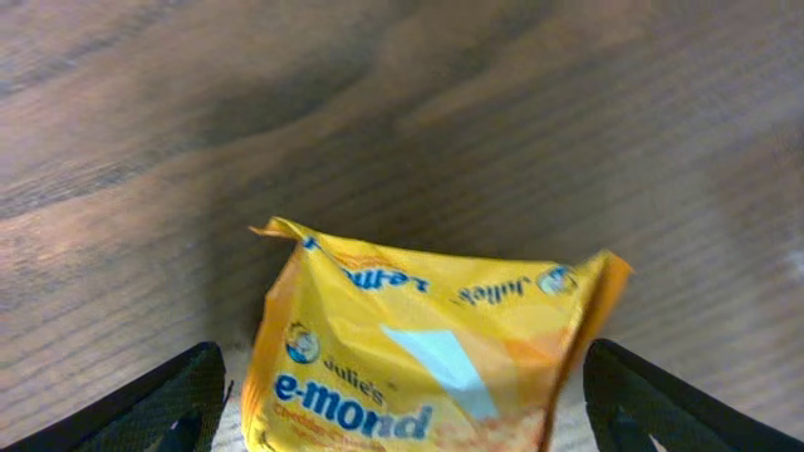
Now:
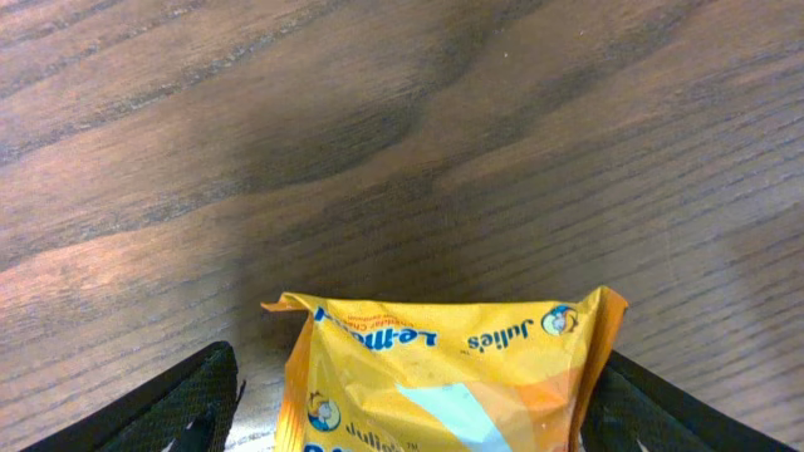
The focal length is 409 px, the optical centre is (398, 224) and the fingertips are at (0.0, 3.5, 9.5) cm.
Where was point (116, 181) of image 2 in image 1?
[61, 144]
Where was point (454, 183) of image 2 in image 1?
[417, 124]
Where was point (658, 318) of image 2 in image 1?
[639, 252]
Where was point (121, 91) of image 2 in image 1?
[54, 45]
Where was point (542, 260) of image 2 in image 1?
[514, 198]
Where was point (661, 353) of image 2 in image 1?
[641, 287]
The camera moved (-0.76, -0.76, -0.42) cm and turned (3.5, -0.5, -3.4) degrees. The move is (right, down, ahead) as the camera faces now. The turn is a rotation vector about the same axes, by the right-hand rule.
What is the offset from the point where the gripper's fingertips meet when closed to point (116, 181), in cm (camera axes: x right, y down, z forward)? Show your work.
Same point in image 1: (61, 144)
Lens distortion: small
With the camera's turn undone = (61, 144) rotated by (-3.5, 0.5, 3.4) degrees = (75, 151)
Shift in x = 75 − 116 = -41 px
Pixels from centre = 75 − 398 = -323 px
Depth = (focal length × move right − pixels from centre × move ahead) / shift = (409 × (-0.76) − (-323) × (-0.42)) / (-41) = (-310.84 − 135.66) / (-41) = -446.5 / (-41) = 10.9 cm
Right of the camera = (x − centre x) × depth / focal length = (116 − 398) × 10.9 / 409 = -7.5 cm
Down from the camera = (y − centre y) × depth / focal length = (181 − 224) × 10.9 / 409 = -1.1 cm
Offset = (right, down, depth) − fingertips = (-7.5, -1.1, 10.9) − (0.0, 3.5, 9.5) = (-7.5, -4.6, 1.4) cm
Would closing now pinch that exact spot? no
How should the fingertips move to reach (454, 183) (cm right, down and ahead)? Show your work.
Same point in image 1: (417, 124)
Lens distortion: small
With the camera's turn undone = (417, 124) rotated by (-3.5, 0.5, 3.4) degrees = (425, 151)
Shift in y = 151 − 183 = -32 px
Pixels from centre = 151 − 224 = -73 px
Depth = (focal length × move down − pixels from centre × move ahead) / shift = (409 × (-0.76) − (-73) × (-0.42)) / (-32) = (-310.84 − 30.66) / (-32) = -341.5 / (-32) = 10.7 cm
Right of the camera = (x − centre x) × depth / focal length = (454 − 398) × 10.7 / 409 = 1.5 cm
Down from the camera = (y − centre y) × depth / focal length = (183 − 224) × 10.7 / 409 = -1.1 cm
Offset = (right, down, depth) − fingertips = (1.5, -1.1, 10.7) − (0.0, 3.5, 9.5) = (1.5, -4.6, 1.2) cm
Would closing now pinch that exact spot? no
